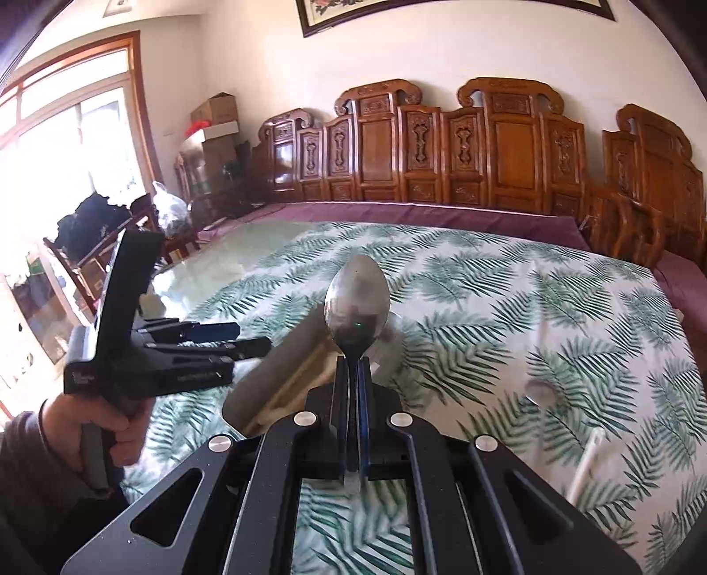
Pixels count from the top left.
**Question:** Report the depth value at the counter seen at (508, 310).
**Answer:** 35.7 cm

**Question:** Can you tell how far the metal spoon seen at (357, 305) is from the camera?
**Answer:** 11.7 cm

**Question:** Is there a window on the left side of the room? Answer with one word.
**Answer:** Yes

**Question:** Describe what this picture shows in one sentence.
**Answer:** A black gripper holds a metal spoon upright over a table with a leaf-patterned cloth, with carved wooden seating behind it and a person's hand holding a similar black device on the left.

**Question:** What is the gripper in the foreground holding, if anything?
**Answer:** A metal spoon

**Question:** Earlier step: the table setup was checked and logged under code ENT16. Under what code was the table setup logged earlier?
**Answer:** The table setup was logged under code ENT16.

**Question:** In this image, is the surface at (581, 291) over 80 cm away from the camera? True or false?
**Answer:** False

